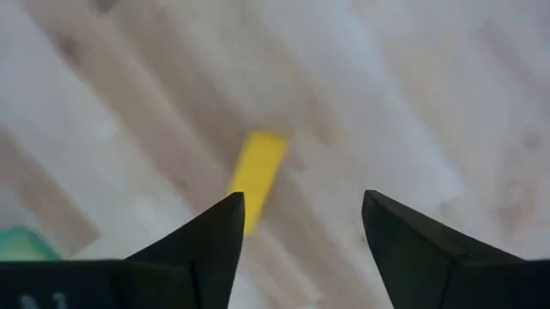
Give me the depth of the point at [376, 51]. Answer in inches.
6.4

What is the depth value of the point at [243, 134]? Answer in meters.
0.193

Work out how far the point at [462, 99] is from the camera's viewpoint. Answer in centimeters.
16.3

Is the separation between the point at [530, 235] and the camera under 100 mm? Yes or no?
no

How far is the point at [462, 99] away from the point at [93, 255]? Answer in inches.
12.5

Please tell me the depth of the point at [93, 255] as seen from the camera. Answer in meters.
0.254

